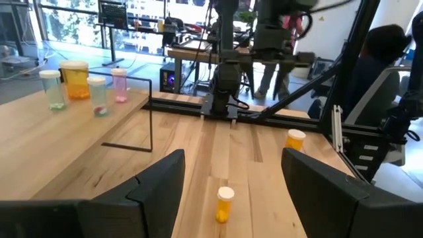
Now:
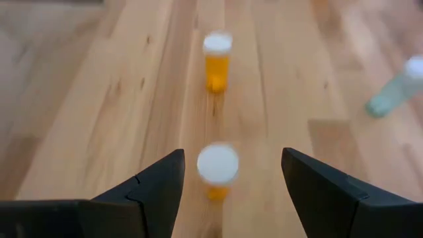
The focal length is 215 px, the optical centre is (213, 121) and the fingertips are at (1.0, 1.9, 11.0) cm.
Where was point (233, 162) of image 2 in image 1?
out of view
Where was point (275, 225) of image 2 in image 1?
out of view
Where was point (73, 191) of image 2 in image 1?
out of view
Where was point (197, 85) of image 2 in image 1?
[209, 216]
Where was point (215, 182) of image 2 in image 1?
out of view
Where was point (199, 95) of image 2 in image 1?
[210, 223]
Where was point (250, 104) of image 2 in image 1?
[243, 234]
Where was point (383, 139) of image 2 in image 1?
out of view
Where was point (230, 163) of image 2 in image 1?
out of view
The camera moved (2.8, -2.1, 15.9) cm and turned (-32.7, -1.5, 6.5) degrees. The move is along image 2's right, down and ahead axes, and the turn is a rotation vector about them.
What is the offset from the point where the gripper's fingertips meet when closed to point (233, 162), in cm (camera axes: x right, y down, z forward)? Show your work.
Same point in image 1: out of view, so can't triangulate
Depth ~ 13.6 cm
Right of the camera = (x - centre x) * depth / focal length = (233 - 213) * 13.6 / 215 = 1.3 cm
Down from the camera = (y - centre y) * depth / focal length = (162 - 121) * 13.6 / 215 = 2.6 cm
From the fingertips = (right, down, depth) - fingertips = (1.3, 2.6, 13.6) - (1.0, 1.9, 11.0) = (0.3, 0.7, 2.6) cm
If I closed now, would that point be between the fingertips? no
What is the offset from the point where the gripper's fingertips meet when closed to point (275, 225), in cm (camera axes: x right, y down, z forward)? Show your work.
Same point in image 1: out of view, so can't triangulate
Depth ~ 17.2 cm
Right of the camera ~ 5.1 cm
Down from the camera ~ 8.5 cm
From the fingertips = (right, down, depth) - fingertips = (5.1, 8.5, 17.2) - (1.0, 1.9, 11.0) = (4.1, 6.6, 6.2) cm
If I closed now, would that point be between the fingertips? no
